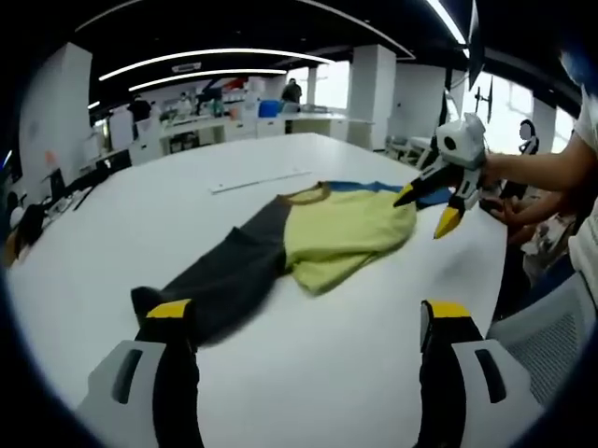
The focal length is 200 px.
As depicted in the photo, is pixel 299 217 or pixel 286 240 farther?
pixel 299 217

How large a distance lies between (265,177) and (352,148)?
0.551 meters

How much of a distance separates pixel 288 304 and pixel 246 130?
94.19 inches

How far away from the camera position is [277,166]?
603mm

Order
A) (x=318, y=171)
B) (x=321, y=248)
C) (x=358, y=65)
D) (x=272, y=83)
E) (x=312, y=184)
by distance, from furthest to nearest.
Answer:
(x=272, y=83) > (x=358, y=65) > (x=318, y=171) > (x=312, y=184) > (x=321, y=248)

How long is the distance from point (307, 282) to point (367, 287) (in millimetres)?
78

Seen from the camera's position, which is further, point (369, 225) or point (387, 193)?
point (387, 193)

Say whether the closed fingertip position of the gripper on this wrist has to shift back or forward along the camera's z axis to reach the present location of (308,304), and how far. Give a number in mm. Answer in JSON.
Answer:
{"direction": "forward", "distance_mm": 91}

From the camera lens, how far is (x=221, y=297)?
0.201m

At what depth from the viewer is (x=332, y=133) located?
2.926m

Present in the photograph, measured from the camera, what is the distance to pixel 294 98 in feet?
12.200

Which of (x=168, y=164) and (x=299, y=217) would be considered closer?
(x=299, y=217)

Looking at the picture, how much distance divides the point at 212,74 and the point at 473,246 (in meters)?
7.131

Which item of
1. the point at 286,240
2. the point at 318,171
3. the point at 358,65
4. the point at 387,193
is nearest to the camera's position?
the point at 286,240

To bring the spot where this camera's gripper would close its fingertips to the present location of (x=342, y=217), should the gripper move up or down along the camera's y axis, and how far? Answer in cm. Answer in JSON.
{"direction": "up", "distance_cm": 5.5}

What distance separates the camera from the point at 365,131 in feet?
11.922

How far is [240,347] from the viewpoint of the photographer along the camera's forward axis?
0.162 m

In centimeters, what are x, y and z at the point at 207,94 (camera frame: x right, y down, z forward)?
(-297.3, -377.4, 452.7)

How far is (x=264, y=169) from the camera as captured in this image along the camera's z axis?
1.897 ft

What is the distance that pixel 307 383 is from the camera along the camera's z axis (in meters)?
0.137

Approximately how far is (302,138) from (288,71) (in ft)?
21.331

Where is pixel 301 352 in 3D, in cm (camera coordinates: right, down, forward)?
(-0.6, 13.1, 16.5)

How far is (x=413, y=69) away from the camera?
123.25 inches

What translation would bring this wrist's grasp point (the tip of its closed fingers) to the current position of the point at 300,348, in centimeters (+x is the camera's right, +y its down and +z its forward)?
(-0.4, 7.8, 4.4)

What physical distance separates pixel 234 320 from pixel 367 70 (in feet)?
15.693

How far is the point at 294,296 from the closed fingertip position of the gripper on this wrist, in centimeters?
10.9

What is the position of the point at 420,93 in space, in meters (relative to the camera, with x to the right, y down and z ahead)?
(2.565, -2.873, 3.273)
